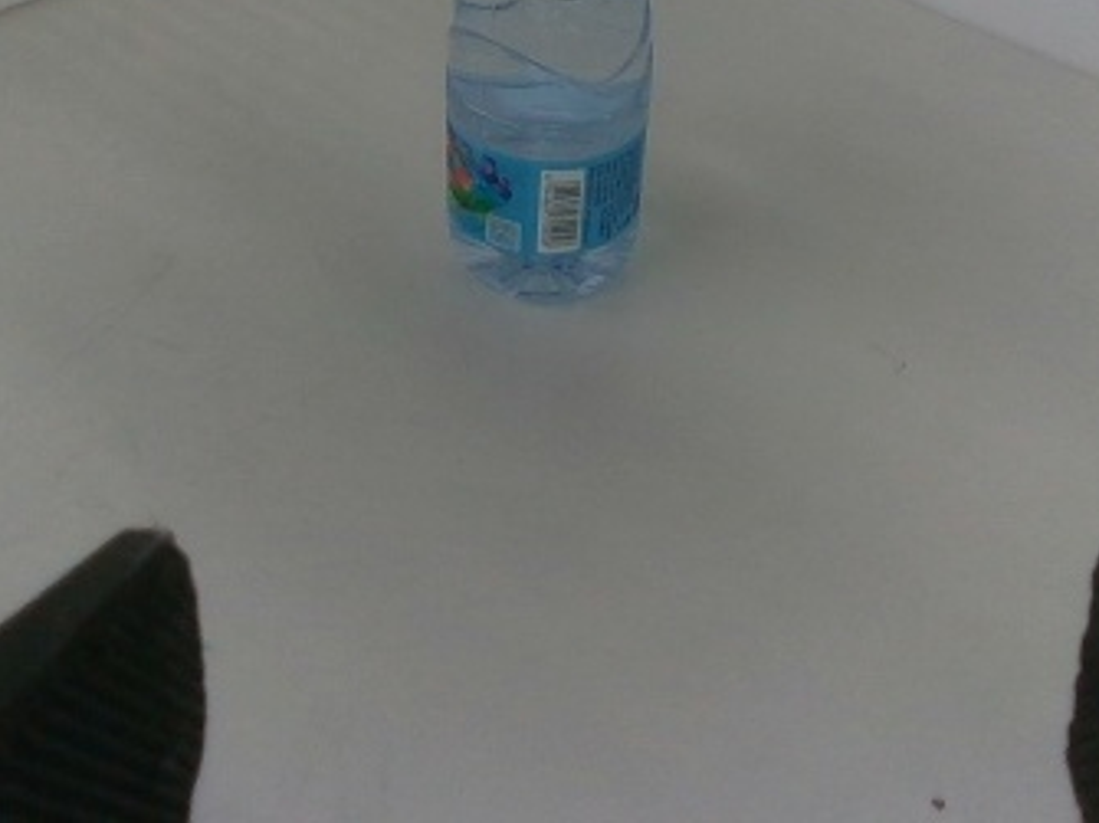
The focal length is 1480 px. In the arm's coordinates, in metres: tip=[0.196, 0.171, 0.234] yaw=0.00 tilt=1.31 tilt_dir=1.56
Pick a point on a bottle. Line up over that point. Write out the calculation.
Bottle: pixel (552, 1)
Spot straight below the gripper: below the image
Gap right in the image ~ -0.008 m
Gap up in the image ~ 0.300 m
Image right, in the arm's axes = (cos(yaw), sin(yaw)) = (cos(0.00), sin(0.00)) = (1.000, 0.000)
Image up, in the arm's axes = (-sin(yaw), cos(yaw)) = (0.000, 1.000)
Move = gap right * image right + gap up * image up = -0.008 * (1.000, 0.000) + 0.300 * (0.000, 1.000) = (-0.008, 0.300) m
Target = tip + move = (0.196, 0.171) + (-0.008, 0.300) = (0.188, 0.471) m
Length of the move = sqrt((-0.008)**2 + 0.300**2) = 0.300 m
Lined up to begin with (within 0.02 m)? 0.300 >= 0.02, so no
